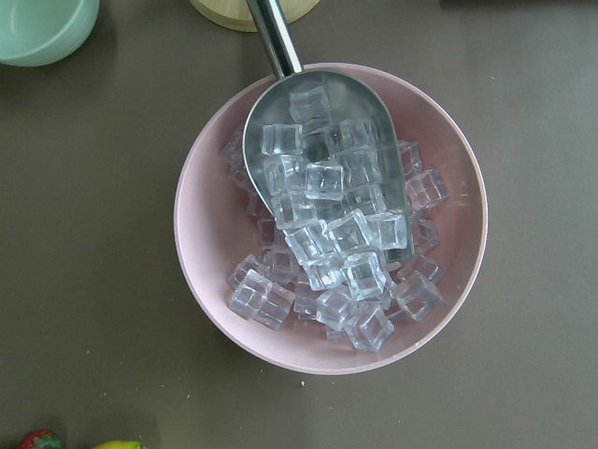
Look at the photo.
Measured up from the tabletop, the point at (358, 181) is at 8.7 cm.
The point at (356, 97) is 10.2 cm above the tabletop.
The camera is 37.1 cm above the tabletop.
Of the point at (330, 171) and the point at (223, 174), the point at (223, 174) is lower.
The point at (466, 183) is 8.2 cm above the tabletop.
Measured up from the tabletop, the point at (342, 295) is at 8.3 cm.
